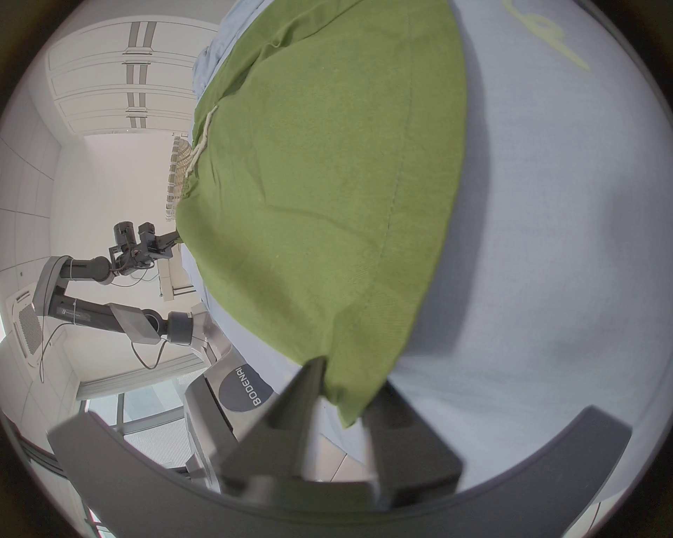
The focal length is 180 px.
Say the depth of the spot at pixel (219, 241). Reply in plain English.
It's roughly 17.7 cm from the lens.
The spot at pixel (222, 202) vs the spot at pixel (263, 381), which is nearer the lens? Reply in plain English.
That would be the spot at pixel (222, 202).
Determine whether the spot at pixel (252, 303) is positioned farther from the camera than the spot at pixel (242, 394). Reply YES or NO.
NO.
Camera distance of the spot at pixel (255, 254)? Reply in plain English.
I'd estimate 14.0 cm.
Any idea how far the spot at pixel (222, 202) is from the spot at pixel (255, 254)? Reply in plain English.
approx 8.5 cm
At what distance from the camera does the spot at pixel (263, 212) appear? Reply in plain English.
It's about 12.2 cm away.
